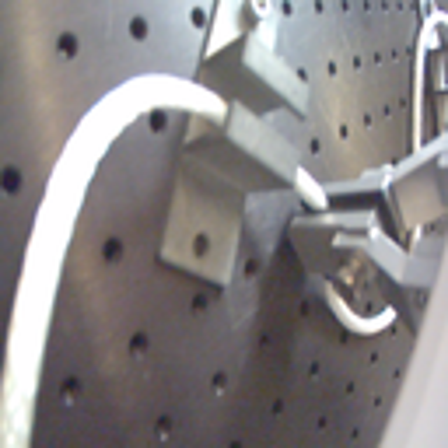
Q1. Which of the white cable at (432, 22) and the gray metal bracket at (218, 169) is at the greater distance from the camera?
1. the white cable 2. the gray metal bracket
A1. 1.

